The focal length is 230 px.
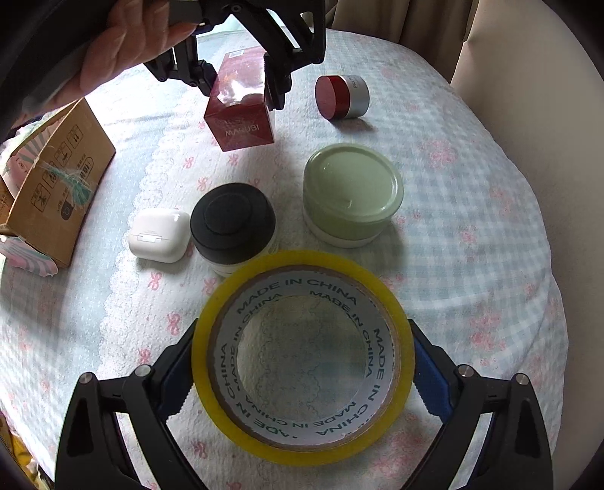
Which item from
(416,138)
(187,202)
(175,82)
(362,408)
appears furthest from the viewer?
(175,82)

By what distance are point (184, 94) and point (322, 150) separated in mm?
262

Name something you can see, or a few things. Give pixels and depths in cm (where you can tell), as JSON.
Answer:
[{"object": "white earbud case", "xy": [161, 236], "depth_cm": 14.7}, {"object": "carton", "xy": [242, 113], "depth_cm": 11.5}, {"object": "black-capped jar", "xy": [232, 222], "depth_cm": 12.0}, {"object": "yellow tape roll", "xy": [302, 426], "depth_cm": 8.4}, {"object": "green lidded container", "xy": [351, 192], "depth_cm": 13.8}, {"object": "cardboard box", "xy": [57, 181]}]

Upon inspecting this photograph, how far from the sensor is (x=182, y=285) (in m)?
0.149

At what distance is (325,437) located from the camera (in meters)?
0.075

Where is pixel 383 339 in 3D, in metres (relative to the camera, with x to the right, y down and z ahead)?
(0.036, 0.036, 0.093)

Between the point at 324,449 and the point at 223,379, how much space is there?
0.052 metres

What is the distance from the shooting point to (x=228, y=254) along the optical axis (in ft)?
0.389

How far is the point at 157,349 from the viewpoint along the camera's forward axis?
0.425 feet

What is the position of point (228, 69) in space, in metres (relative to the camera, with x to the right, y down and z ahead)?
(-0.054, -0.137, 0.120)

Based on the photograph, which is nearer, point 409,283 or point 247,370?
point 247,370

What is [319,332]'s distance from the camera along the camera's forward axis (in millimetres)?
139

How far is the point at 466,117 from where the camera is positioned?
0.254 metres

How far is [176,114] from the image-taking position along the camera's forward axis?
0.724ft

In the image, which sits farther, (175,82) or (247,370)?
(175,82)

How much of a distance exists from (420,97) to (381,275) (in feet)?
0.976

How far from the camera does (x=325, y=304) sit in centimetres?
14.6

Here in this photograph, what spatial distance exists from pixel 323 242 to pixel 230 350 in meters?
0.098
